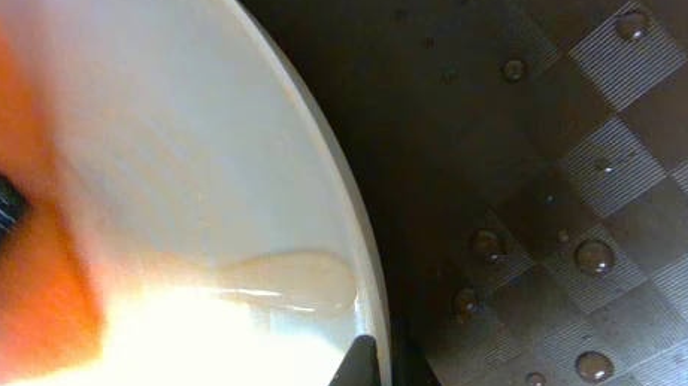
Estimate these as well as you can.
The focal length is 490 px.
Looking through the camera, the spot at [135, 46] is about 11.2 cm away.
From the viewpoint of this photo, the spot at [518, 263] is 9.0 cm away.
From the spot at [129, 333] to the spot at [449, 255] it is 9.3 cm.
